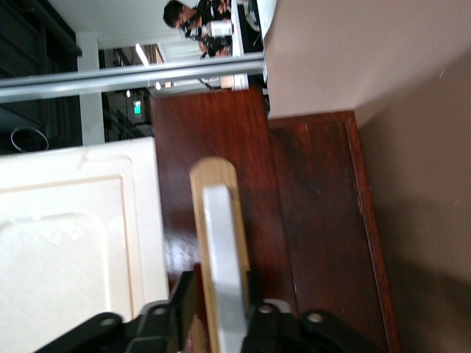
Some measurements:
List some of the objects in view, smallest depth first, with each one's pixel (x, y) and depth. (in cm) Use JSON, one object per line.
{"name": "dark wooden cabinet", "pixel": [312, 235], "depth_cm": 27.9}
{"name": "white panel door", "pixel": [81, 230], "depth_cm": 28.0}
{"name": "metal bar", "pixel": [114, 79], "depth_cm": 76.8}

